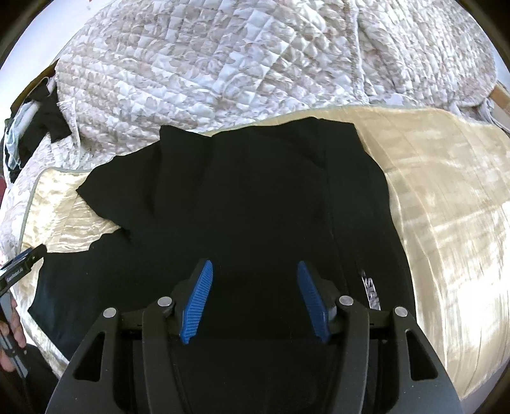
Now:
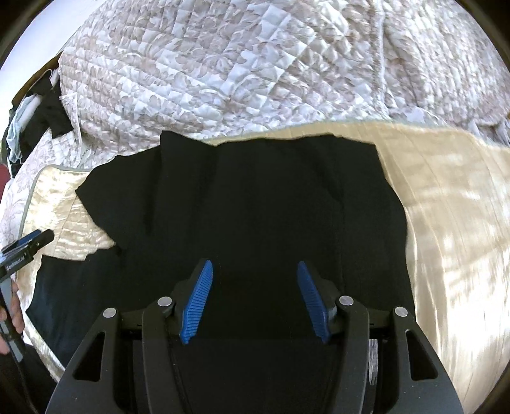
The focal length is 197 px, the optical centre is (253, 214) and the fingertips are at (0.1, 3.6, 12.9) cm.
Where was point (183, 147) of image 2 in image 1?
[181, 140]
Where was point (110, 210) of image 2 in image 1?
[111, 206]
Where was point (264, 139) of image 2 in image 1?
[254, 127]
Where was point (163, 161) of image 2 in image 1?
[162, 154]
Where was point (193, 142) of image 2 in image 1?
[189, 134]
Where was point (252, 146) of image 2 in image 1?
[243, 133]
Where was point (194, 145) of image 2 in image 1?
[191, 137]
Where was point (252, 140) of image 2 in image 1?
[244, 128]
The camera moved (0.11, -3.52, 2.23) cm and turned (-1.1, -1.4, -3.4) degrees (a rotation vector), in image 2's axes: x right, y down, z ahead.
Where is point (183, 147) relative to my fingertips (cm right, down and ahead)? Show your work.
In image 1: (181, 140)
Lens distortion: too large to triangulate
Depth ≈ 26.4 cm
Right of the camera ≈ -10.3 cm
Down from the camera ≈ -9.9 cm
Offset = (right, down, depth) − fingertips = (-10.3, -9.9, 26.4) − (0.1, 3.6, 12.9) = (-10.4, -13.5, 13.5) cm
If I closed now, would that point be between the fingertips? no
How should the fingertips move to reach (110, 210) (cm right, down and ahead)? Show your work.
In image 1: (111, 206)
Lens distortion: too large to triangulate
Depth ≈ 24.9 cm
Right of the camera ≈ -22.5 cm
Down from the camera ≈ -0.6 cm
Offset = (right, down, depth) − fingertips = (-22.5, -0.6, 24.9) − (0.1, 3.6, 12.9) = (-22.6, -4.2, 12.0) cm
If I closed now, would that point be between the fingertips? no
